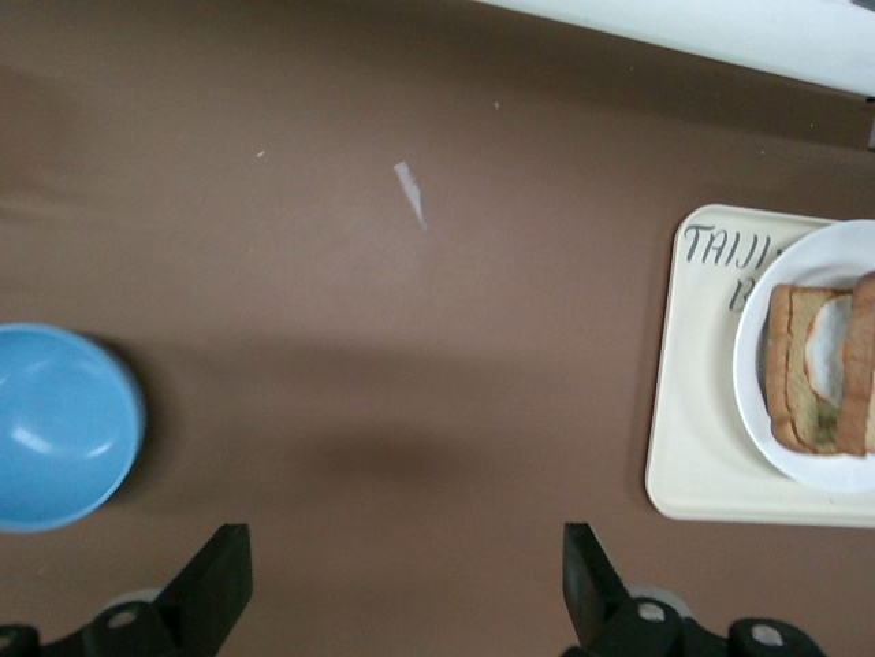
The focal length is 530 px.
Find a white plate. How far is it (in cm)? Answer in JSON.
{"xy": [837, 253], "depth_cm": 44.2}
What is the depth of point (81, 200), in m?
0.381
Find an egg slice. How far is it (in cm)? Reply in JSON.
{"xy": [825, 368], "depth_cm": 42.5}
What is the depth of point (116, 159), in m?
0.382
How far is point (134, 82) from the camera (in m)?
0.380
